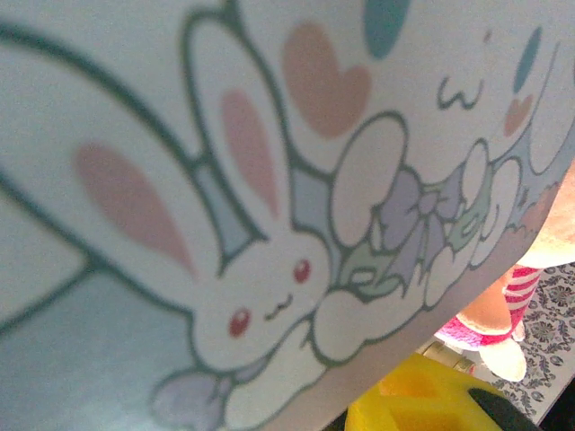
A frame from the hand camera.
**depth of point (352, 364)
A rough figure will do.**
6cm

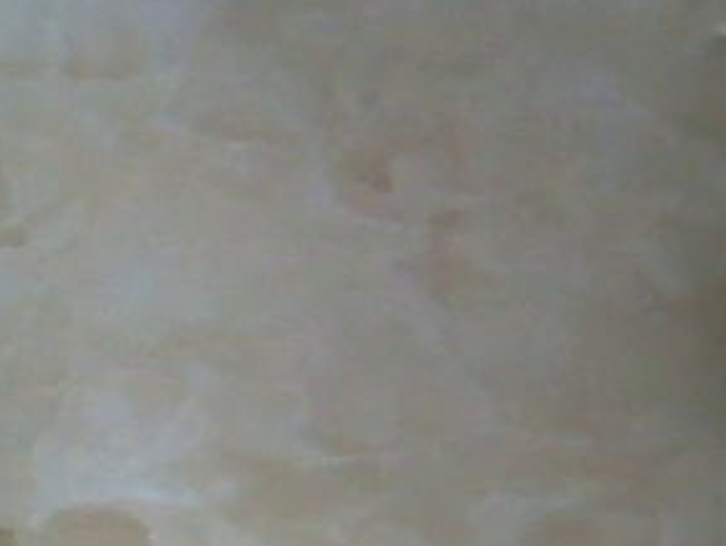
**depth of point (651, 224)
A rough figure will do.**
22cm

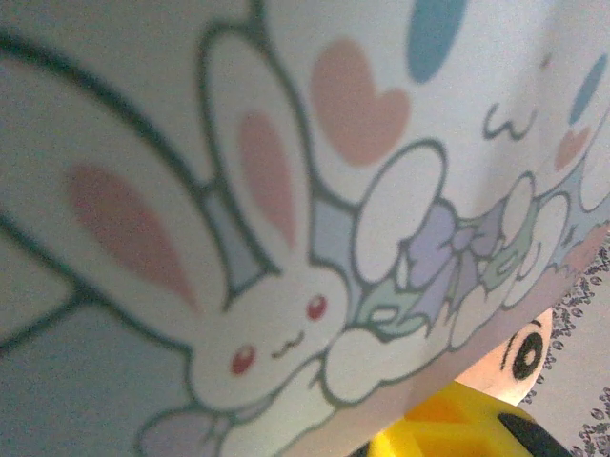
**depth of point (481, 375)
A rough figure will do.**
16cm

